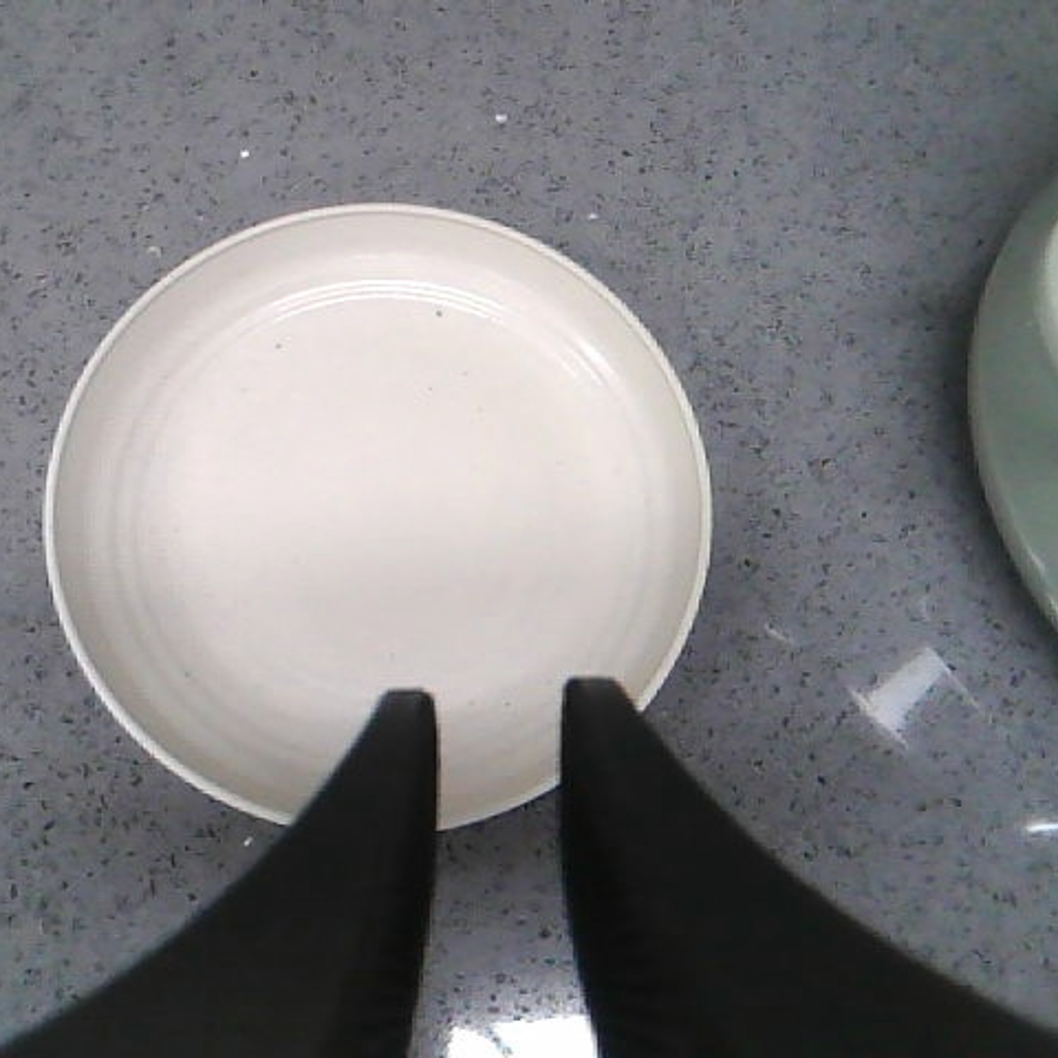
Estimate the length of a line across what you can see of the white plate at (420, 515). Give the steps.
Actual span ≈ 19.6 cm
Edges: (47, 505), (708, 523)
Span in the image = √((708 - 47)² + (523 - 505)²) = 661 px
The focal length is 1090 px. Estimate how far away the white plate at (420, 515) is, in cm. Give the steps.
Depth = focal length × actual span / span in the image = 1090 × 19.6 / 661 = 32.3 cm
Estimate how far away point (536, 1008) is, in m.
0.31
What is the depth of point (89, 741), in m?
0.33
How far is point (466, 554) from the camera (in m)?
0.35
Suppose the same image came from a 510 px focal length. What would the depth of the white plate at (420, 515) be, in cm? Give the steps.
Depth = focal length × actual span / span in the image = 510 × 19.6 / 661 = 15.1 cm
